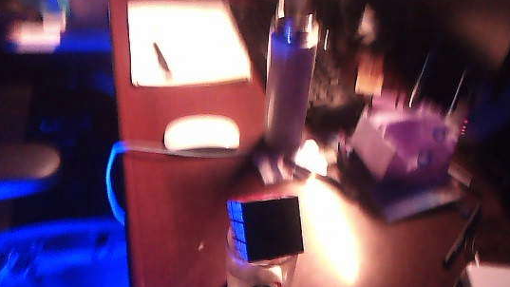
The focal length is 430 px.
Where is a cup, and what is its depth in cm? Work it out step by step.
Position in the image: (258, 285)
Edges: (226, 269), (292, 282)
Size in the image = sqrt((292 - 226)^2 + (282 - 269)^2) = 67 px
Physical size: about 7.5 cm
Distance = focal length * physical size / size in the image = 430 * 7.5 / 67 = 48.1 cm
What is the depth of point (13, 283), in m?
1.174
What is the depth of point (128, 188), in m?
0.603
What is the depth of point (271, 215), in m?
0.409
